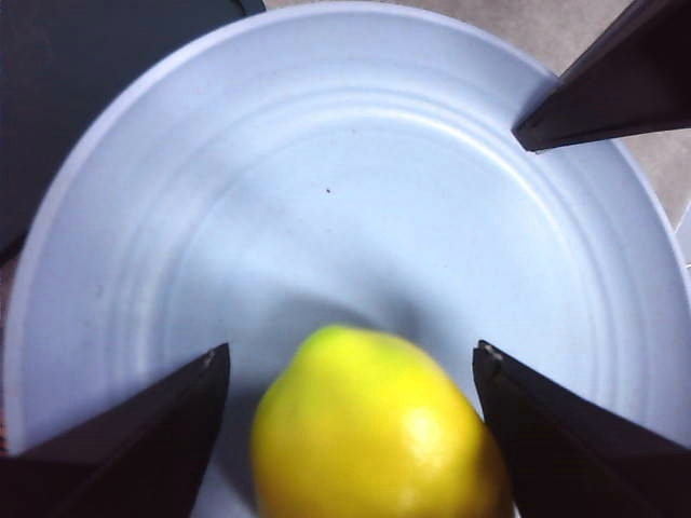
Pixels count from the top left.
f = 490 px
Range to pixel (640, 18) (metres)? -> 0.132 m.
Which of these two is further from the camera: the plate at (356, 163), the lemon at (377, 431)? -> The plate.
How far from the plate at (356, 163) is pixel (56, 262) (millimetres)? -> 95 mm.
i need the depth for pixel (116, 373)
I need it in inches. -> 4.8 in.
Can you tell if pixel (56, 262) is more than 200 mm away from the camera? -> No.
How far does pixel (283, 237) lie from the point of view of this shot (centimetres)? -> 15.8 cm.
